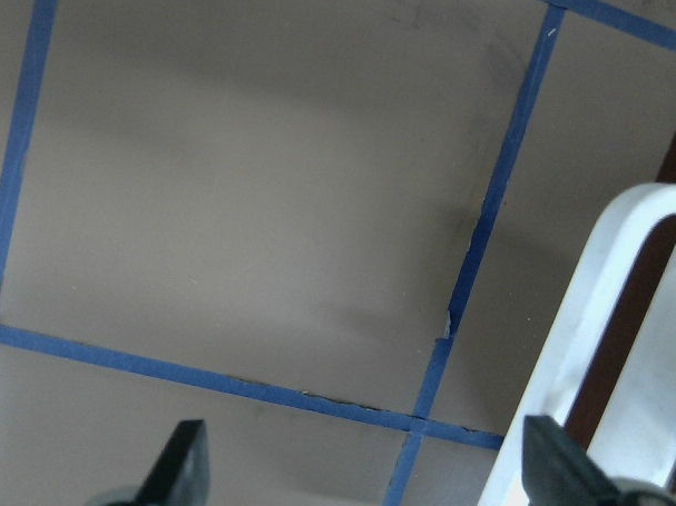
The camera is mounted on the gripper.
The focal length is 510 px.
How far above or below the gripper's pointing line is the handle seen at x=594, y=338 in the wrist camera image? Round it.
up by 3 centimeters
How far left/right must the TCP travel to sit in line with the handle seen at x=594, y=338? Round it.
right by 7 centimeters
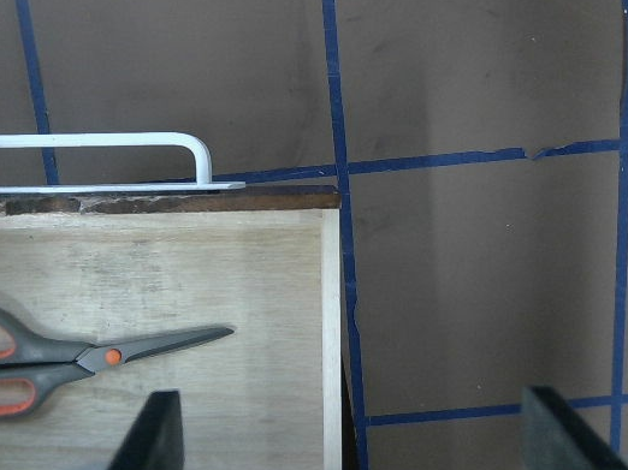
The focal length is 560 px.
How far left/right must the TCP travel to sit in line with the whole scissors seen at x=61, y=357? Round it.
left by 17 centimeters
